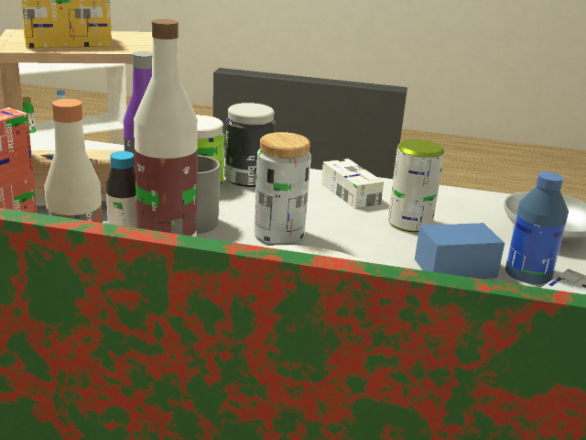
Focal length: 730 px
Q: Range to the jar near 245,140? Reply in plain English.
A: Somewhere near 1.138m.
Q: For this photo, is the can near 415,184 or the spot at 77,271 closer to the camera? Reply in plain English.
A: The spot at 77,271 sits closer.
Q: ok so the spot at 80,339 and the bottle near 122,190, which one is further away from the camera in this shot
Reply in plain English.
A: That's the bottle near 122,190.
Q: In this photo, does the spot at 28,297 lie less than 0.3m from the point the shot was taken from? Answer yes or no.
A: No.
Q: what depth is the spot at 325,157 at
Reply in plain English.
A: 2.848m from the camera.
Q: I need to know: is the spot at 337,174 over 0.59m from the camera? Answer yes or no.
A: Yes.
